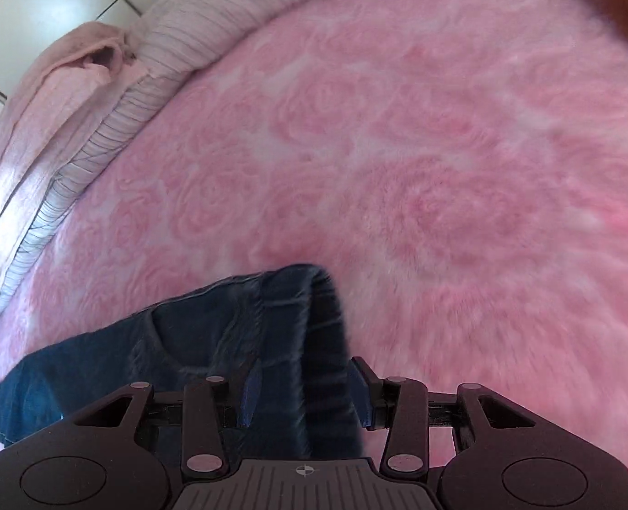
Which one is less deep in the scene, point (578, 245) or the jeans near (223, 332)? Answer in a sentence.

Of point (578, 245) and the jeans near (223, 332), the lower depth value goes to point (578, 245).

Can you tell how far point (70, 332) is from the camera? I need it in m. Round it. Answer in a sentence.

Along the camera's viewing axis, point (70, 332) is 0.41 metres out.

Depth of point (551, 190) from the viewer? I need it in m. Round it. Answer in a sentence.

From the look of it, point (551, 190) is 0.19 metres from the camera.

What is the depth value of point (452, 131)? I need it in m. Round it. Answer in a sentence.

Point (452, 131) lies at roughly 0.25 metres from the camera.

How far is point (492, 326) from where the picture was taken? I need it in m. Round it. Answer in a sentence.

The camera sees point (492, 326) at a depth of 0.17 metres.

